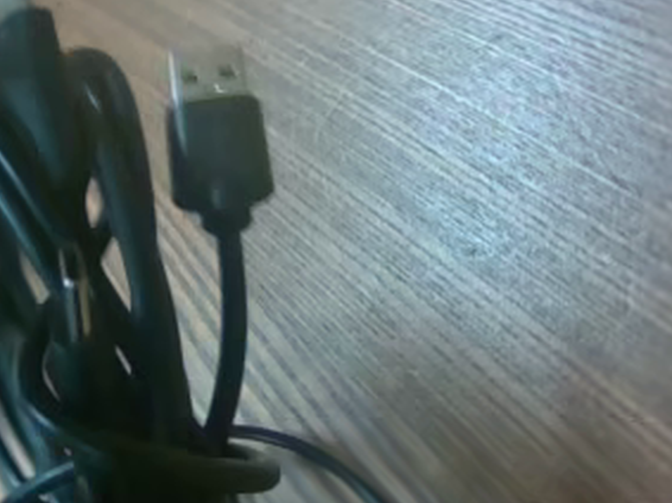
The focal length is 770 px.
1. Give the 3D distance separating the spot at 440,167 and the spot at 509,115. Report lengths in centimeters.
2.0 centimeters.
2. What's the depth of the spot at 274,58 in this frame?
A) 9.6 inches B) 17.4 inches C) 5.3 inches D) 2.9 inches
A
